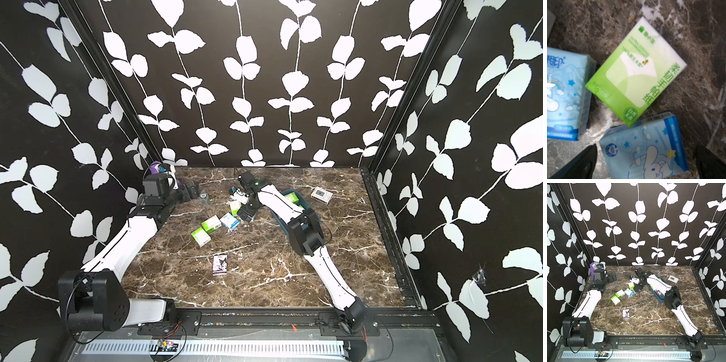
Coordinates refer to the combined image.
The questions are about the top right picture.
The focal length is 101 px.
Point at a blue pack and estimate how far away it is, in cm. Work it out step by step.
Pixel: (645, 148)
Endpoints: (605, 161), (681, 140)
Apparent size = √((681 − 605)² + (161 − 140)²) = 79 px
True size ≈ 7.1 cm
Depth = focal length × true size ÷ apparent size = 101 × 7.1 ÷ 79 = 9.1 cm
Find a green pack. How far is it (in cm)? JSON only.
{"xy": [636, 72], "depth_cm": 8.2}
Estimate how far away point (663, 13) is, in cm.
10.7
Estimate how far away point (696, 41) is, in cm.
11.1
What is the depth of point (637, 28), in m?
0.080
